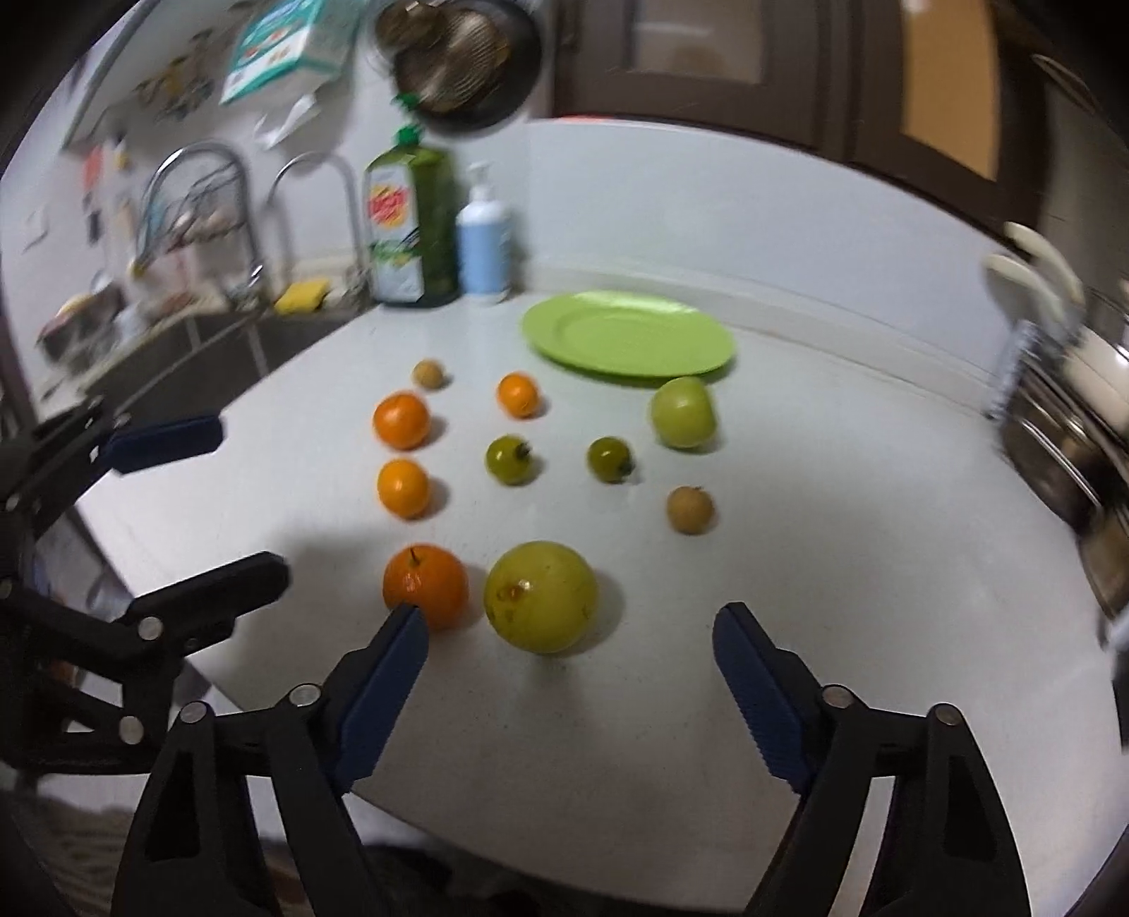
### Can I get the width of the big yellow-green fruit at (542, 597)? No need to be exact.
5 cm

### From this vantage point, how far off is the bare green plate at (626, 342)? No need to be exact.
43 cm

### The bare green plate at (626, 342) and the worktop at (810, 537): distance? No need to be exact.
27 cm

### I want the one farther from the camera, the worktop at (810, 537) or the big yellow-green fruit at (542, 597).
the worktop

